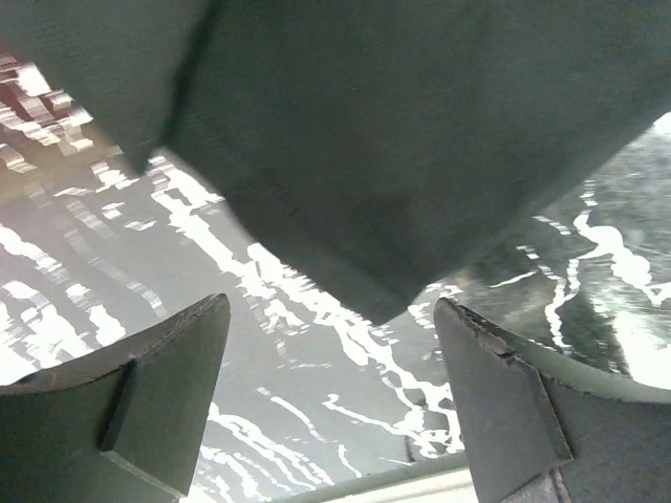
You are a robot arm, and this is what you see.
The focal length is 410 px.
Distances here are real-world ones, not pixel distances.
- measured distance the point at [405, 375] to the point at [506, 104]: 128 mm
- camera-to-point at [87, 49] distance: 145 mm
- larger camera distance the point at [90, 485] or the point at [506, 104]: the point at [506, 104]
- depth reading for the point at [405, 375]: 195 mm
